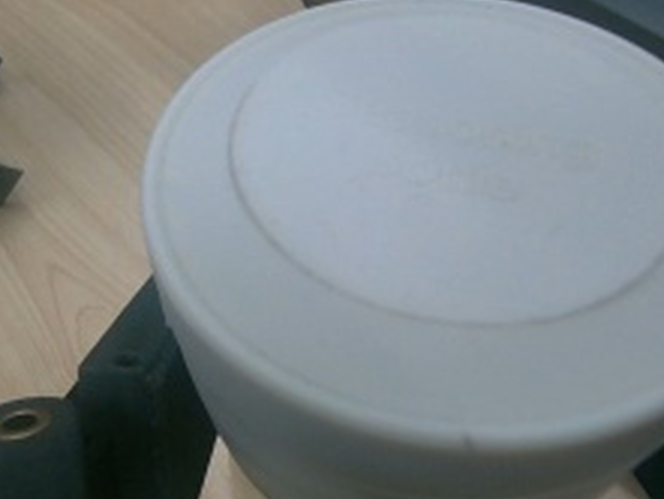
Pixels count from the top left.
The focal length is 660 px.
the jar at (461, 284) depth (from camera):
5.1 centimetres.
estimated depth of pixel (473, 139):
6.1 centimetres.
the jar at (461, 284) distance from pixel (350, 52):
3.1 centimetres.
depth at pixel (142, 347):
7.3 centimetres.
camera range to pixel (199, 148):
6.1 centimetres.
